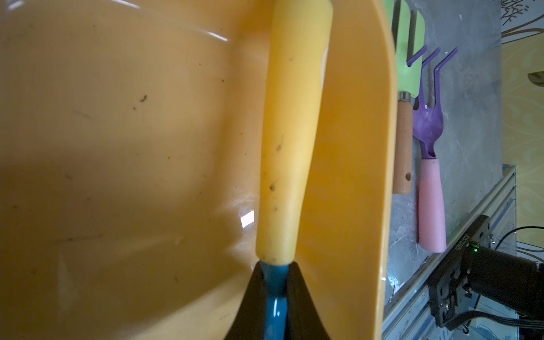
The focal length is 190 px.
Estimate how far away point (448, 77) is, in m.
0.260
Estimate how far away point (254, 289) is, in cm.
7.4
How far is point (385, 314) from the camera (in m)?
0.209
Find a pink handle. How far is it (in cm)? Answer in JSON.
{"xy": [431, 215], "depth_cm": 21.9}
